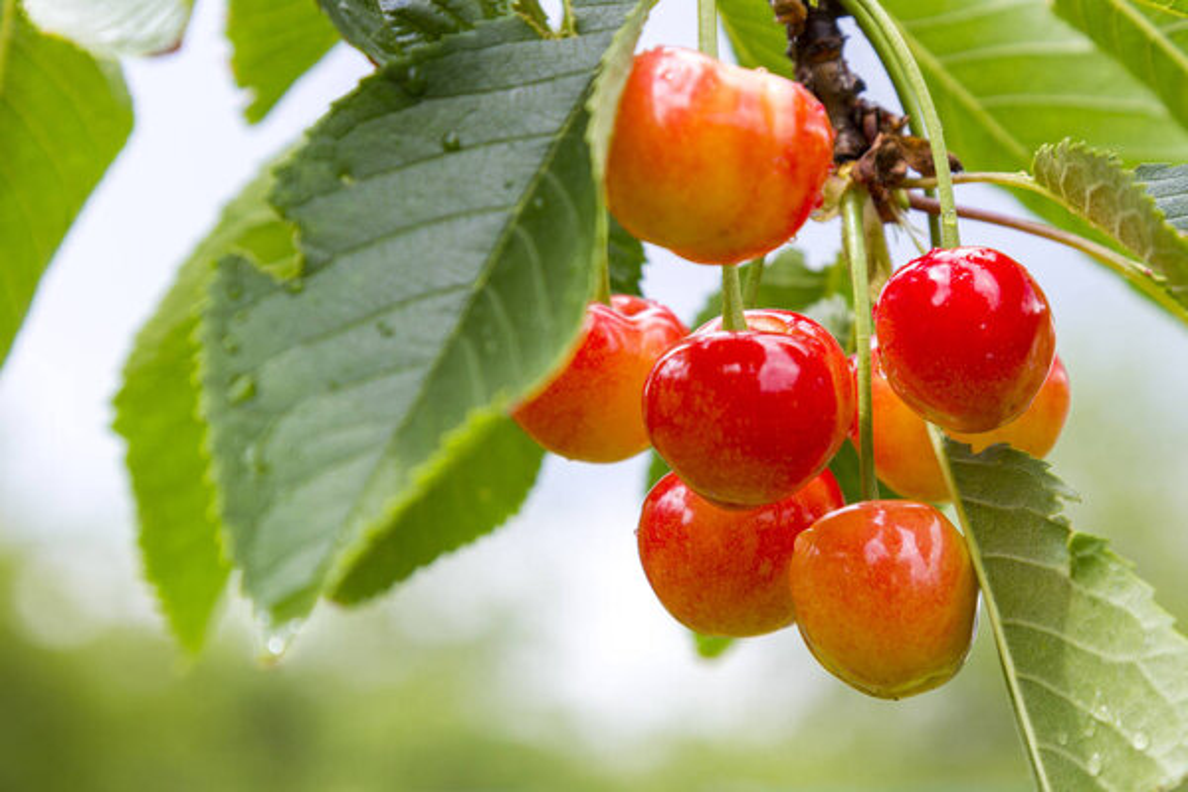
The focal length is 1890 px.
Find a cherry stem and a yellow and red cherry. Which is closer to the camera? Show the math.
Cherry stem: pixel (862, 337), depth ≈ 22.6 cm
Yellow and red cherry: pixel (715, 157), depth ≈ 18.4 cm
Comparison: 18.4 < 22.6
Closer to the camera: yellow and red cherry
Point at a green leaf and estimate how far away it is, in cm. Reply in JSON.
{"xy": [181, 434], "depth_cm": 27.6}
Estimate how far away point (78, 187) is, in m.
0.263
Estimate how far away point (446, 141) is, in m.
0.185
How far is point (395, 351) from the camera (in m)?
0.171
